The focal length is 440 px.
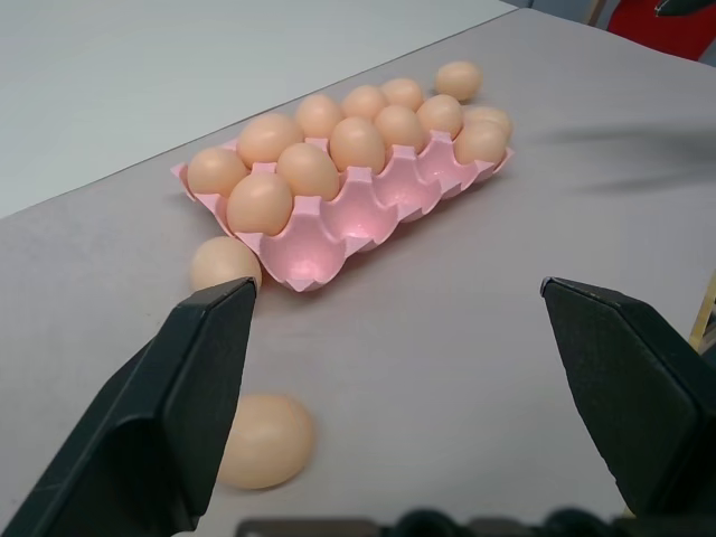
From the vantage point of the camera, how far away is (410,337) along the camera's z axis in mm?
250

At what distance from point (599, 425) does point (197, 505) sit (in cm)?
7.2

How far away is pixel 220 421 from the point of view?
78 mm

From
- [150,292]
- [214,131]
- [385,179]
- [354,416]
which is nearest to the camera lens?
[354,416]

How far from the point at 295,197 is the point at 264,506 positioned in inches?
6.81

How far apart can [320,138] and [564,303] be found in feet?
0.850

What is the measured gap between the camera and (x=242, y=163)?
0.964ft

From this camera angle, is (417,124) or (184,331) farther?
(417,124)

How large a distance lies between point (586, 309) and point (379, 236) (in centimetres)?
19.8

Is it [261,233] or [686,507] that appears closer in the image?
[686,507]

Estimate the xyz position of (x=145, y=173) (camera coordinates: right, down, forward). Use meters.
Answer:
(-0.163, -0.074, 0.333)

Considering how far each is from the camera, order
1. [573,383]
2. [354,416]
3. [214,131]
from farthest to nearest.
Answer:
[214,131] > [354,416] > [573,383]

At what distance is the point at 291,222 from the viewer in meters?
0.270

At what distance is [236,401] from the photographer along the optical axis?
88 mm

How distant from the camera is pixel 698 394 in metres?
0.061

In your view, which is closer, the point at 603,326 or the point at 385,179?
the point at 603,326

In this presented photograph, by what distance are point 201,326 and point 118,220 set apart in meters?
0.266

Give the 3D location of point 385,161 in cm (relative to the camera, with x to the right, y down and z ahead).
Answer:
(1.9, -8.0, 32.1)

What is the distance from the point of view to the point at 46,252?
0.270 metres

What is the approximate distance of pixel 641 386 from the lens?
6.9 centimetres

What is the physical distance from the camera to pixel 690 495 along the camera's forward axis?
0.063 metres

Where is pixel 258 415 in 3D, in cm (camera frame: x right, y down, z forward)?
(-4.1, 5.9, 17.8)

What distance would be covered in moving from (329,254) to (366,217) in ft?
0.144
